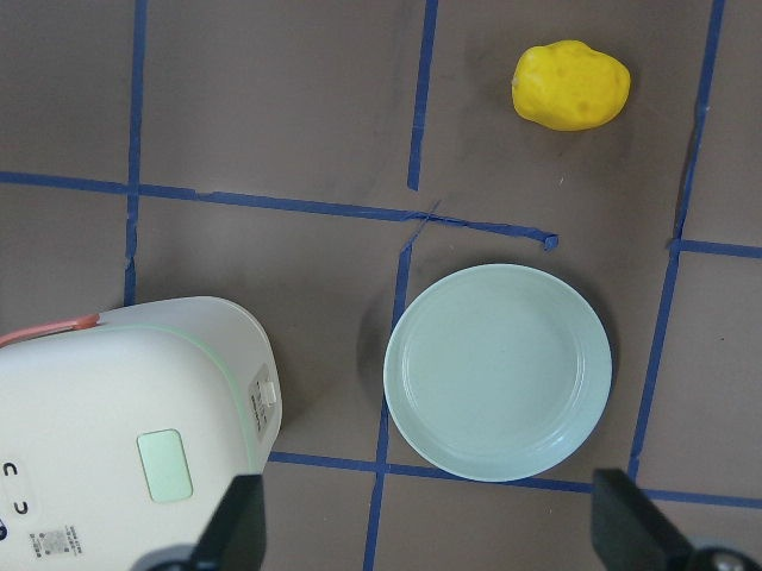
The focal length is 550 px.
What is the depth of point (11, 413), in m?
0.325
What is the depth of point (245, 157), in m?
0.480
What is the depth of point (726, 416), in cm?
51.1
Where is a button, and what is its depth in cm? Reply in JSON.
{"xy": [162, 455], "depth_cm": 32.8}
